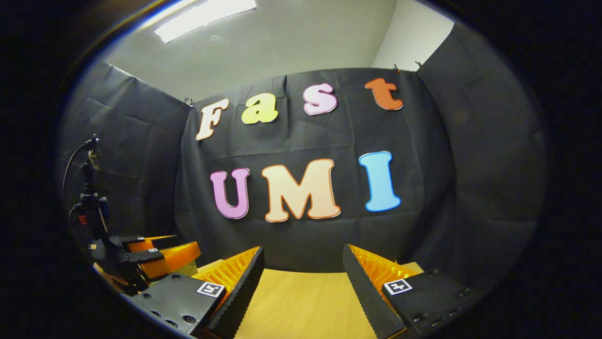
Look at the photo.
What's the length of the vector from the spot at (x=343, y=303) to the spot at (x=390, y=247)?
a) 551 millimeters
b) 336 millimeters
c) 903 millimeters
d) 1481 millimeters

b

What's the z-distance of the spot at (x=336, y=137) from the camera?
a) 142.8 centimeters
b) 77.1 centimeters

b

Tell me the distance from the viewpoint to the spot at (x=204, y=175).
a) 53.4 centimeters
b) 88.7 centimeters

b

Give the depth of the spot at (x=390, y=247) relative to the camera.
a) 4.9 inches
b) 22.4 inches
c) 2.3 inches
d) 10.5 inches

b

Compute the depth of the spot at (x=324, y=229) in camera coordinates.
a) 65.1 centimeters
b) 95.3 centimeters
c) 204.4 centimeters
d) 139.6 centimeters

a

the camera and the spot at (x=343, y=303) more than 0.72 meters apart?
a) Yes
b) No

b

